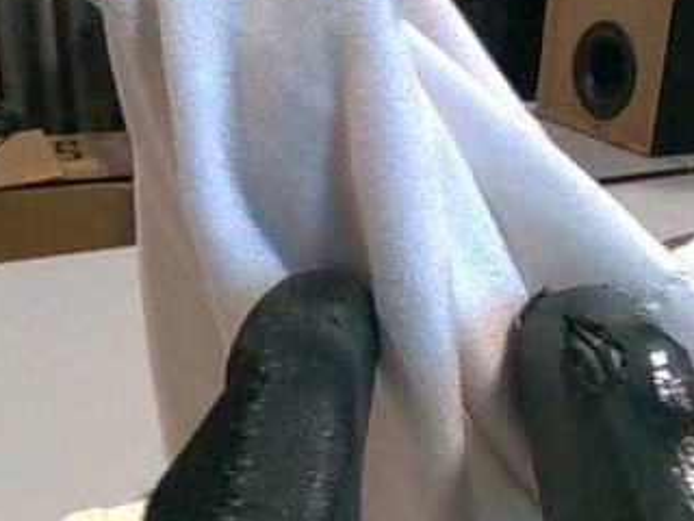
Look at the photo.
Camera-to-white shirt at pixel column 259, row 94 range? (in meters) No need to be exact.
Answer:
0.11
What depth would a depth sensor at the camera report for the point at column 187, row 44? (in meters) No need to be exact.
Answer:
0.11
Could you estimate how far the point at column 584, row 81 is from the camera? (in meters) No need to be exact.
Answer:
1.00
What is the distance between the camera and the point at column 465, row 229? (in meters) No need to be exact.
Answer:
0.10
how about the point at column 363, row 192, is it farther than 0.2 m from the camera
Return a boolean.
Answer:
False
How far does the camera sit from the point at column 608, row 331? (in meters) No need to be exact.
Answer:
0.08
